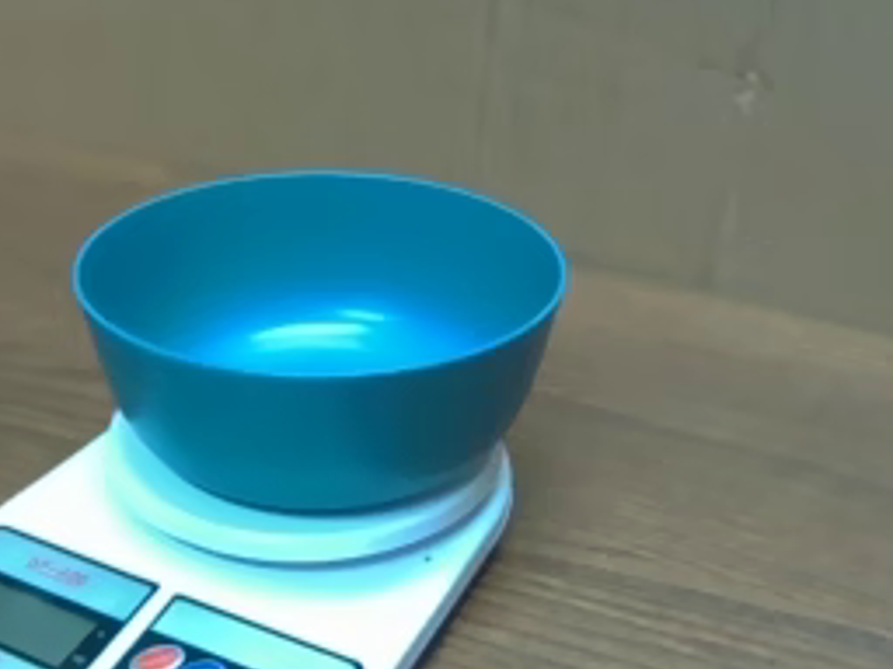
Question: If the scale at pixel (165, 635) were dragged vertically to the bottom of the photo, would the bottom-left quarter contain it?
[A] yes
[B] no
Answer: [A] yes

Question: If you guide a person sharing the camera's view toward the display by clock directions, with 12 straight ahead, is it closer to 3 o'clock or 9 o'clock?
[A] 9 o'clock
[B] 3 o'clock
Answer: [A] 9 o'clock

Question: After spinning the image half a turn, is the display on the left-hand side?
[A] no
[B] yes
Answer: [A] no

